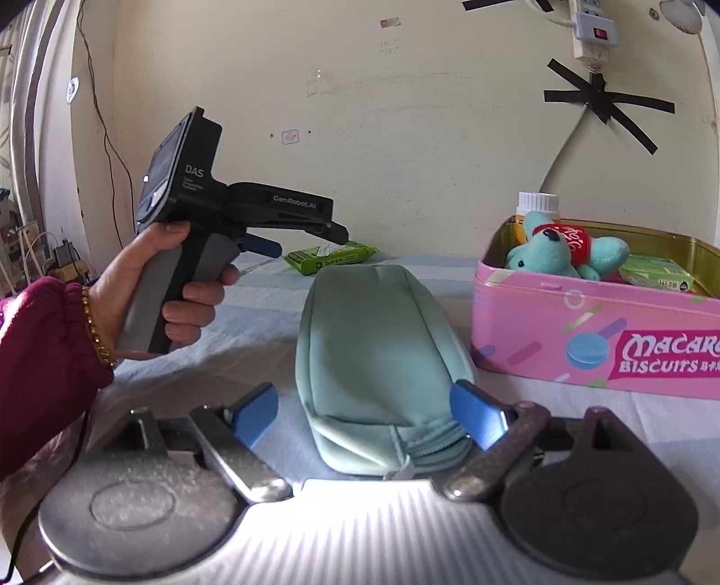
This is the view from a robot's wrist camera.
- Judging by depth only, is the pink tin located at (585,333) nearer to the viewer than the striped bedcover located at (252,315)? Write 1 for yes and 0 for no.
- 1
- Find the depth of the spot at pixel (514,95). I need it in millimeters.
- 381mm
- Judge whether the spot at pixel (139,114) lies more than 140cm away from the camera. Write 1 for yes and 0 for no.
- 0
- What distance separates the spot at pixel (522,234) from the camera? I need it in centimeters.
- 32.7cm
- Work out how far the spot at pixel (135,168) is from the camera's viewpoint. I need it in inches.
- 26.2in
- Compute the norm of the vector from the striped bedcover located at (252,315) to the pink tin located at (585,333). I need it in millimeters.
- 314mm
